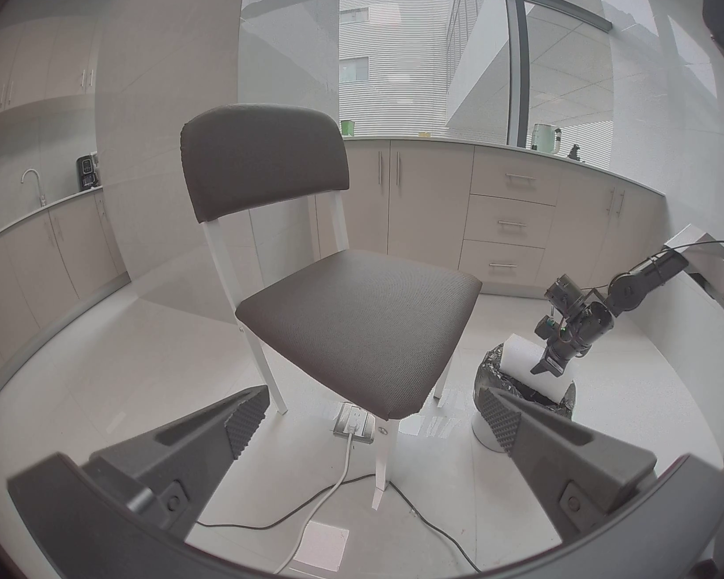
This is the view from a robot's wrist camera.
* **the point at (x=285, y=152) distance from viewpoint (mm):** 405
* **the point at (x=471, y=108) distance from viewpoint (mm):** 1107
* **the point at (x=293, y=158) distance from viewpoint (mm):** 424
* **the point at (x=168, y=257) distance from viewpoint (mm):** 902
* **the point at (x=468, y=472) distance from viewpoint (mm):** 476
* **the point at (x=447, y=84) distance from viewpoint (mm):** 1072
